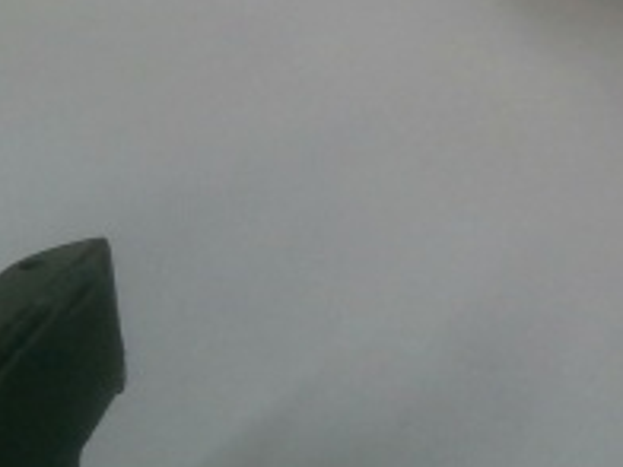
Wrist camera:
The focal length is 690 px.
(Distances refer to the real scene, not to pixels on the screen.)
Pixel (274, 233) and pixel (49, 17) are 10.9 centimeters apart.
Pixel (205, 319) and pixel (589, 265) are 9.2 centimeters apart.
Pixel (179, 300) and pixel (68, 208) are 3.9 centimeters apart.
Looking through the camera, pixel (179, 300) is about 15.6 centimeters away.
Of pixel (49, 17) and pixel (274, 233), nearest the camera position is pixel (274, 233).
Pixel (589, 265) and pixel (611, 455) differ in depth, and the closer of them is pixel (611, 455).
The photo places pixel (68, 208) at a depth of 17.1 centimeters.
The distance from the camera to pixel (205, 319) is 15.3 centimeters.
